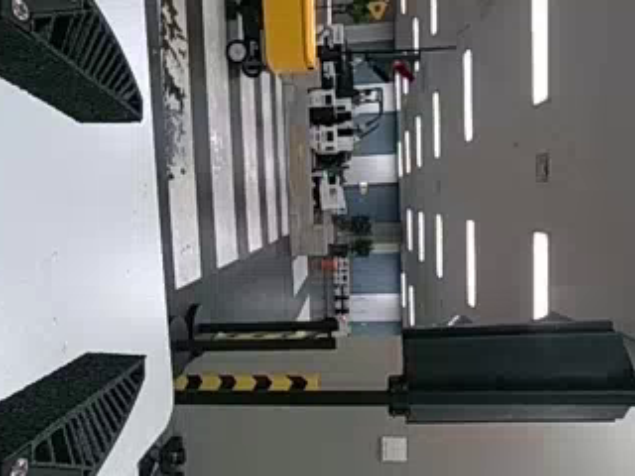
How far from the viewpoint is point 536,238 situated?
3.95 meters

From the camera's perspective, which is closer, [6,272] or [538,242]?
[6,272]

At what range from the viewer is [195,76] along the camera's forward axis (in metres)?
2.78

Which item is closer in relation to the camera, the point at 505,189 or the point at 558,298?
the point at 558,298

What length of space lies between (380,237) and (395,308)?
6.961 feet

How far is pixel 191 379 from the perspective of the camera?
2293 millimetres

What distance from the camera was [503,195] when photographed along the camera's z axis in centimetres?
494.3

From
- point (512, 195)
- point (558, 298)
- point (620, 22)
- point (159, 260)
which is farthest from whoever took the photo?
point (512, 195)

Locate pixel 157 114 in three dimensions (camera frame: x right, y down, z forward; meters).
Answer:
(-0.843, -0.655, 2.239)

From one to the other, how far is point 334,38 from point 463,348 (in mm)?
8386

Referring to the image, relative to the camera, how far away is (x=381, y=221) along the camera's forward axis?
41.756 feet

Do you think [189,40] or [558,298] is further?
[558,298]

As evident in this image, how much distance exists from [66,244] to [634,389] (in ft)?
5.30

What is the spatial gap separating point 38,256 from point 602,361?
5.359 ft

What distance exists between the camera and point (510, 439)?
212.6 centimetres

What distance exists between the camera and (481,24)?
17.996 feet

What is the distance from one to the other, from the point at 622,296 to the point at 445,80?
5728 mm

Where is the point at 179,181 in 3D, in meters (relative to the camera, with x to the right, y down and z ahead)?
(-0.805, -0.330, 2.487)

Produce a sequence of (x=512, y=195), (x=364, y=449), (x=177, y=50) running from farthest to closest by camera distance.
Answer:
(x=512, y=195), (x=177, y=50), (x=364, y=449)

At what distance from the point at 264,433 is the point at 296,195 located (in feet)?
16.17

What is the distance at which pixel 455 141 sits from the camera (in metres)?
7.07

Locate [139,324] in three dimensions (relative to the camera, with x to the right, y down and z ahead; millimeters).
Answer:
(-221, 107, 527)

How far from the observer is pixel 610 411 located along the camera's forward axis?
4.634ft
